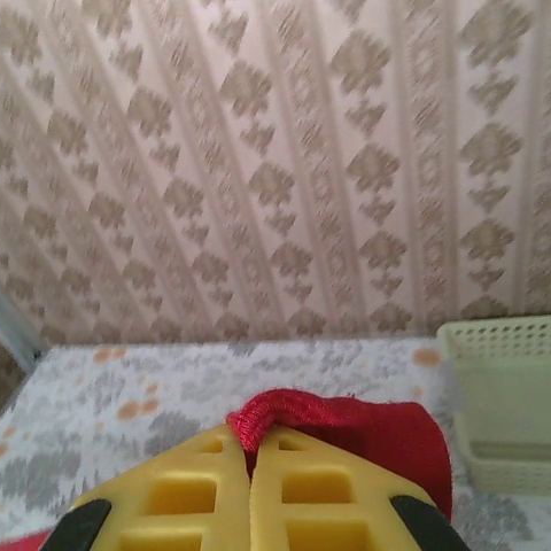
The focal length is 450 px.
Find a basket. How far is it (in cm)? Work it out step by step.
Position in the image: (532, 373)
Opposite edges: (522, 317), (522, 493)
Span in the image = 493 − 317 = 176 px
Real span ≈ 22.0 cm
Depth = focal length × real span ÷ span in the image = 450 × 22.0 ÷ 176 = 56.2 cm
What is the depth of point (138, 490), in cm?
6.6
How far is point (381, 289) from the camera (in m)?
0.71
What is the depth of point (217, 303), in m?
0.81
